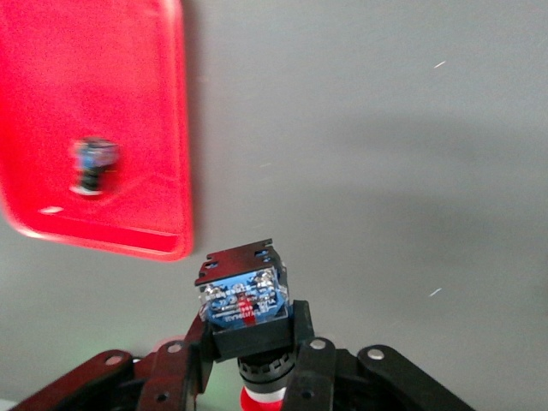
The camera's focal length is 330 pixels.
Give me the depth of the red button at <247, 303>.
Answer: 12.9 cm
Give me the depth of the spot at <360, 133>.
Answer: 35.4 cm
Give me the depth of the spot at <386, 354>.
Answer: 10.8 cm
Give me the depth of the spot at <391, 145>.
Answer: 35.4 cm
